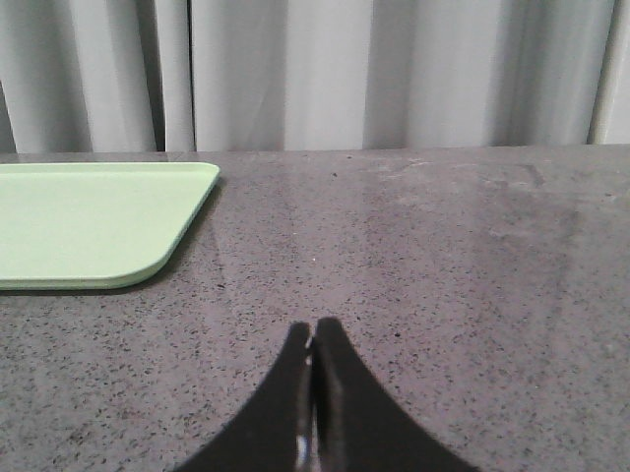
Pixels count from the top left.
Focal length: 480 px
The camera is separated from the surface at column 429, row 369 by 25.1 centimeters.
The camera is separated from the surface at column 353, row 376 by 8.6 centimeters.
The camera is separated from the surface at column 206, row 362 by 25.9 centimeters.
The camera is separated from the surface at column 593, row 306 by 30.0 centimeters.
The camera is separated from the surface at column 172, row 327 by 28.8 centimeters.
The camera is separated from the surface at column 436, row 201 by 47.1 centimeters.
The distance from the camera to the surface at column 504, row 376 is 24.6 centimeters.
